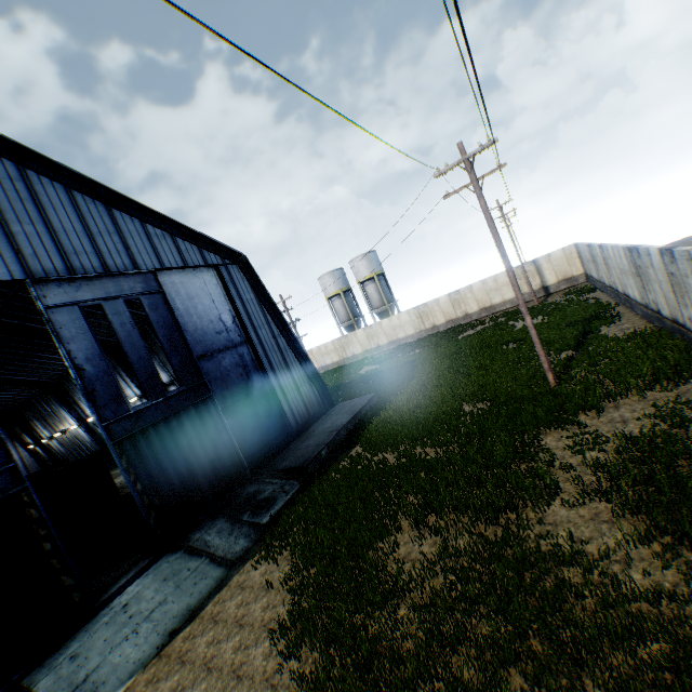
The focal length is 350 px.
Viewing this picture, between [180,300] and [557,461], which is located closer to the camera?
[557,461]

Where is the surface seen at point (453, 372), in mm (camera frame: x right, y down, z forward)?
(6471, 1593, 20812)

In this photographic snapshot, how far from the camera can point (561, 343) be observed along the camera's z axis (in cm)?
1705

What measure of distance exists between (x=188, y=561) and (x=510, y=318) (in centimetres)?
2779

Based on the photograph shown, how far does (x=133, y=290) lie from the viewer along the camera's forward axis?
47.6ft

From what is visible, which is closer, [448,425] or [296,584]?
[296,584]

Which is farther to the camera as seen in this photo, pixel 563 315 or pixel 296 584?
pixel 563 315

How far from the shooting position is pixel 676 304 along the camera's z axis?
1168 centimetres

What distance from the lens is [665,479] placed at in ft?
23.0

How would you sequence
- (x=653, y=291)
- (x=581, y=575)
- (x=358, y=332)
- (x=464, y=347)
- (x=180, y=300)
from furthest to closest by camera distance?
(x=358, y=332), (x=464, y=347), (x=180, y=300), (x=653, y=291), (x=581, y=575)

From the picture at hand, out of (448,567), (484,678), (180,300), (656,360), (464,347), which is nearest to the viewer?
(484,678)

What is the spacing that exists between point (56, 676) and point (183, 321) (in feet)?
39.4

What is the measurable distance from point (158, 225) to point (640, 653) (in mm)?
20278

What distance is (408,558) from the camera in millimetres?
8211

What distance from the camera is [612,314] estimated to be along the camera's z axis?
1956cm

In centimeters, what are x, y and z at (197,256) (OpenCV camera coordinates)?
(-776, -466, 1806)

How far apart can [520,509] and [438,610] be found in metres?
3.21

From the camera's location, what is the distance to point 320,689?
19.7 feet

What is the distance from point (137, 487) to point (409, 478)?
9.63 metres

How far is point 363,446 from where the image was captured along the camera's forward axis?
15.9 m

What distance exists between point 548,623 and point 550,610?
0.19 m

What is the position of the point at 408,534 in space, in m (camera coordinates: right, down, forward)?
(1.62, 4.92, 9.02)

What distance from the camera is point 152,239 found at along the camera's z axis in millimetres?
16219
